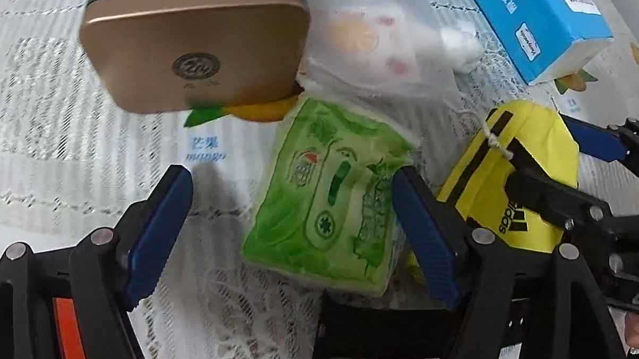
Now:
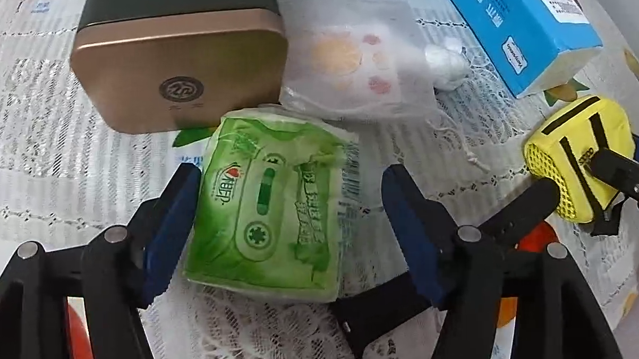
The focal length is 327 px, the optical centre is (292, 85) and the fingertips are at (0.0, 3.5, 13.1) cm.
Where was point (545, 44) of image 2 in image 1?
[559, 32]
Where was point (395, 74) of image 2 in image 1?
[413, 55]
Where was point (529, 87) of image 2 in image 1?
[541, 75]
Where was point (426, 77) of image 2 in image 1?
[443, 59]
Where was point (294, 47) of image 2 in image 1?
[309, 26]
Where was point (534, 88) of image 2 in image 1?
[546, 76]
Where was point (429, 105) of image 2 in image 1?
[447, 87]
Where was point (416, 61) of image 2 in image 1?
[433, 43]
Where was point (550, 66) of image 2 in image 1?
[564, 54]
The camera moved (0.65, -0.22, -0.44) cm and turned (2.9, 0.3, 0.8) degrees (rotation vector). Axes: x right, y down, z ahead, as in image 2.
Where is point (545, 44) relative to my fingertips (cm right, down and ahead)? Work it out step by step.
In image 1: (559, 32)
Lens distortion: too large to triangulate
Estimated depth ≈ 14.9 cm
Right of the camera ≈ 15.0 cm
Down from the camera ≈ -2.4 cm
From the fingertips = (right, down, depth) − fingertips = (15.0, -2.4, 14.9) − (0.0, 3.5, 13.1) = (15.0, -5.9, 1.8) cm
Is that point where the fingertips would close? no
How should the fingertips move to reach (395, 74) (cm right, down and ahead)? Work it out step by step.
In image 1: (413, 55)
Lens distortion: too large to triangulate
Estimated depth ≈ 16.1 cm
Right of the camera ≈ 5.3 cm
Down from the camera ≈ -0.6 cm
From the fingertips = (right, down, depth) − fingertips = (5.3, -0.6, 16.1) − (0.0, 3.5, 13.1) = (5.3, -4.1, 3.0) cm
Is that point where the fingertips would close? no
